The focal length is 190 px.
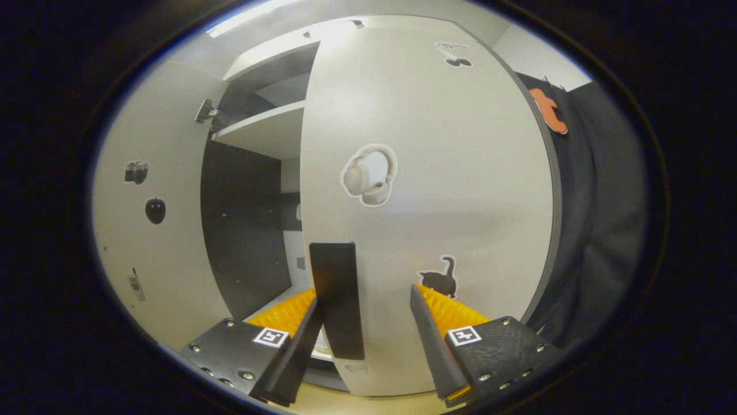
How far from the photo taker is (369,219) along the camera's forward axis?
5.65 inches

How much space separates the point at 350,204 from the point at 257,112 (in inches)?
16.53

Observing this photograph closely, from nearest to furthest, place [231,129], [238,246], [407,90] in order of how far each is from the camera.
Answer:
[407,90] → [231,129] → [238,246]

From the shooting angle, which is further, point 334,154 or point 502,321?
point 334,154

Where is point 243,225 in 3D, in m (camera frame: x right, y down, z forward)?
(-0.274, 0.034, 0.332)

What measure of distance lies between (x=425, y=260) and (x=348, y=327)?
0.091 metres

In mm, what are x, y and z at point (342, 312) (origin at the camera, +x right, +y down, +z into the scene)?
(-21, 89, 124)

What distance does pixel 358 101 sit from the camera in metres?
0.134

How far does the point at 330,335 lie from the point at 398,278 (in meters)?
0.086

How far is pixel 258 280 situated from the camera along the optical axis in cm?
35.8

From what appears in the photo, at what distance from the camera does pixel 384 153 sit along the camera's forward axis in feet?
0.451

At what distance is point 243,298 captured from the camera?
0.291 m

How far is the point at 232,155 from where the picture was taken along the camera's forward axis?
289mm

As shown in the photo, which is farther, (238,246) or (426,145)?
(238,246)

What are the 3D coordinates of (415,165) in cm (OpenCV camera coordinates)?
(3.6, -4.1, 13.7)

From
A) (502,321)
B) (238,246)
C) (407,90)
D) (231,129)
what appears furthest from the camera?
(238,246)

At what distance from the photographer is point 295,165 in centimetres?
49.7

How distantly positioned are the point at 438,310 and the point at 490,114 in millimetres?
194

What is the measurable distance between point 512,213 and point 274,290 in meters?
0.534

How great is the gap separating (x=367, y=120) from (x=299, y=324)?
17.3cm

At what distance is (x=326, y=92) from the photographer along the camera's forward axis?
0.136 meters

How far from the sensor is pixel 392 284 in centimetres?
14.8

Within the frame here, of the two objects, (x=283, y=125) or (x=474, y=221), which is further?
(x=283, y=125)
